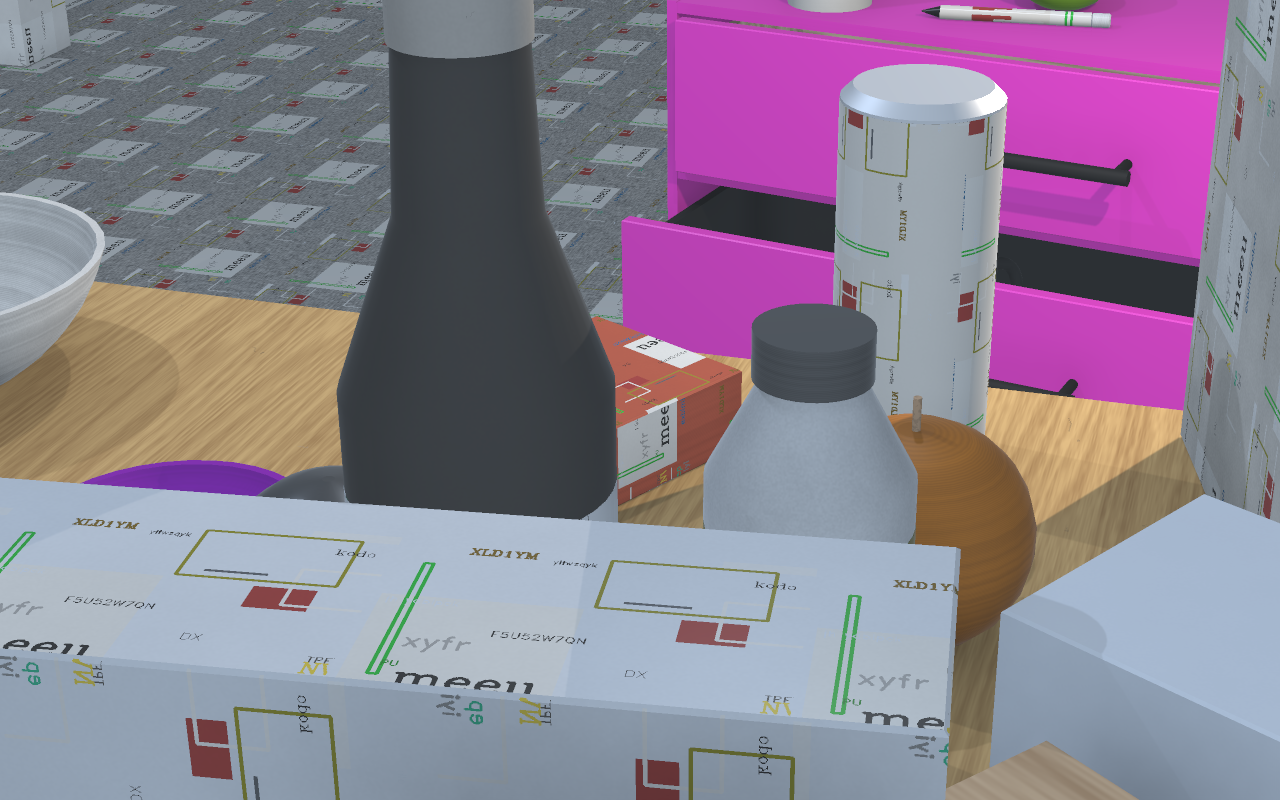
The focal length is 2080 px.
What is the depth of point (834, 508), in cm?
49.0
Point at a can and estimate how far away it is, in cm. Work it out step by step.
Location: (922, 230)
Edges: (835, 241), (996, 252)
Apparent size = √((996 - 835)² + (252 - 241)²) = 161 px
Actual size ≈ 5.2 cm
Distance = focal length · actual size / apparent size = 2080 · 5.2 / 161 = 67.2 cm
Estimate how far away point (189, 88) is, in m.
3.785
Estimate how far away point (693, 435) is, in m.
0.706
